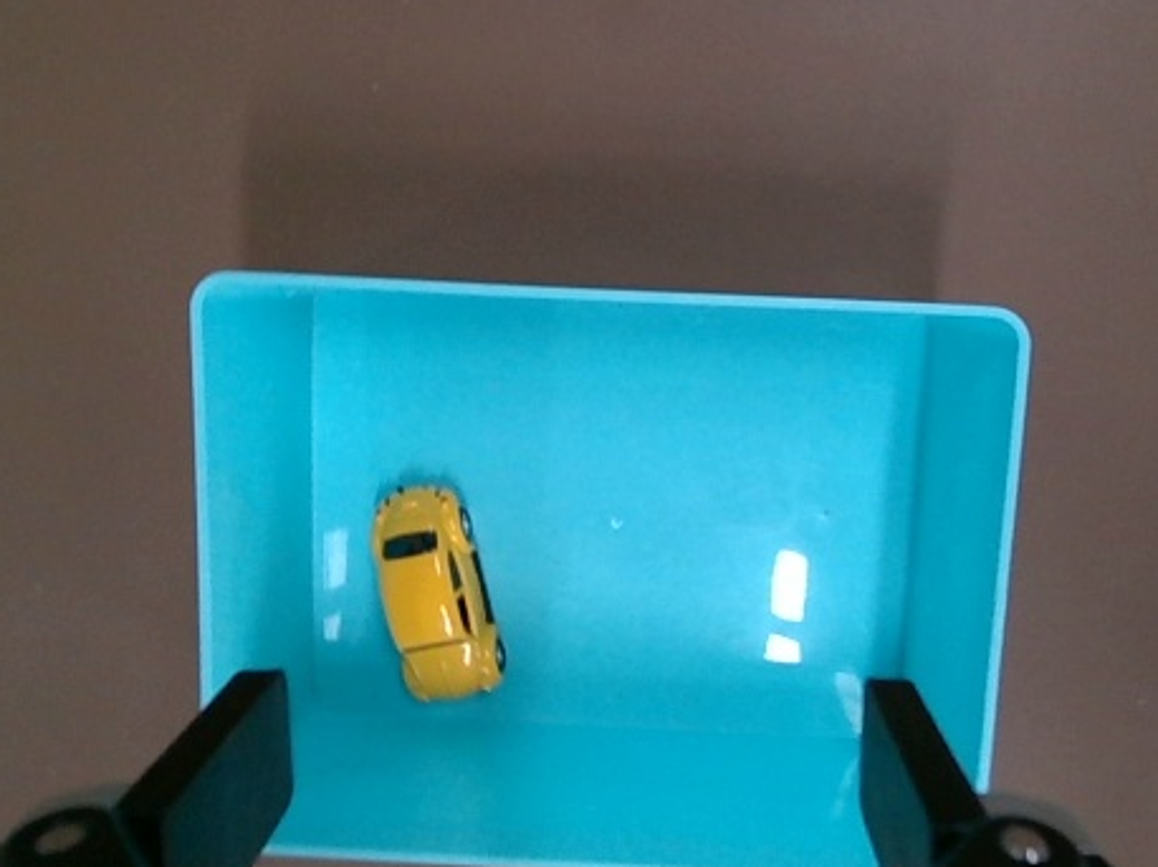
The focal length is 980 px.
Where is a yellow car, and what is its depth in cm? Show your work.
Position in the image: (431, 577)
Endpoints: (406, 489), (462, 696)
Span in pixels = sqrt((462 - 406)**2 + (696 - 489)**2) = 214 px
Actual span ~ 10.4 cm
Distance = focal length * actual span / span in pixels = 980 * 10.4 / 214 = 47.6 cm
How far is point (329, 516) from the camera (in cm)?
48.5
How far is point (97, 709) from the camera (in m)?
0.50
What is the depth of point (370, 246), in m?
0.47
